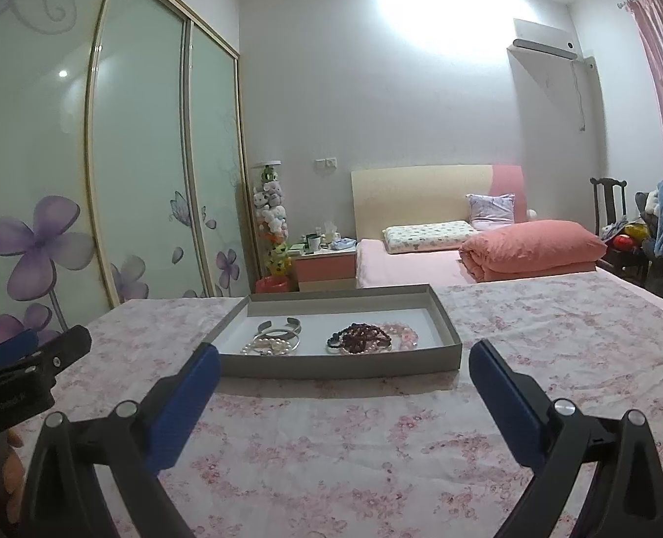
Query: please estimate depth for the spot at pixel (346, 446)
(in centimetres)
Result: 23.0 centimetres
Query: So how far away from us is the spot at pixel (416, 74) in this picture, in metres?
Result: 2.051 metres
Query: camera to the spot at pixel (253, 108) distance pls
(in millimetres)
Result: 2254 millimetres
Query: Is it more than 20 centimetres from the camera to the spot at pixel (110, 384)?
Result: yes
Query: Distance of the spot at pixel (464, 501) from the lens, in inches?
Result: 6.0 inches
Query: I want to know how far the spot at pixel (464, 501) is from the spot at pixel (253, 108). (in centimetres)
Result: 270.9 centimetres
